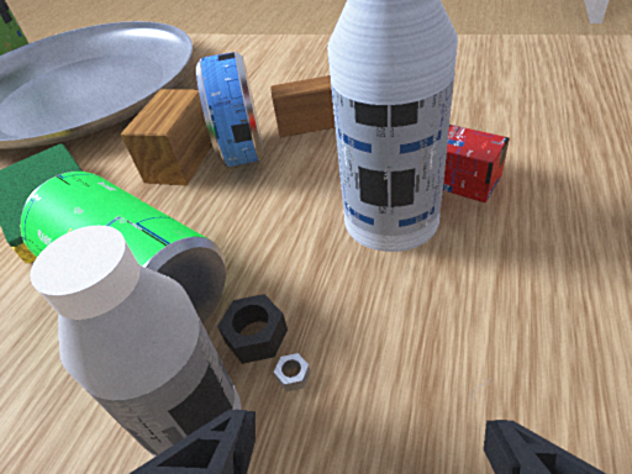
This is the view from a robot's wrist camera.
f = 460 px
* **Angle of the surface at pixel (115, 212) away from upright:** 80°
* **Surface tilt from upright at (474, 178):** 0°
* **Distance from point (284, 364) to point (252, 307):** 39 millimeters
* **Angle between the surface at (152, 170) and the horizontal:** 90°
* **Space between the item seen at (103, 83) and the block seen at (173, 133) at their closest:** 42 millimeters
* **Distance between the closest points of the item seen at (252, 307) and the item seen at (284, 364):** 7 millimeters
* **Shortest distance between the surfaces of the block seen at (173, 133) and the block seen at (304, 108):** 56 millimeters
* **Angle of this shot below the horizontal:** 45°
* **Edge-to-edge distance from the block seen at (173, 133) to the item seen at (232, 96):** 5 millimeters
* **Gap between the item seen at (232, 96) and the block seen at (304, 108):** 16 millimeters
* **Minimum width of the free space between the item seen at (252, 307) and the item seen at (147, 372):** 12 millimeters
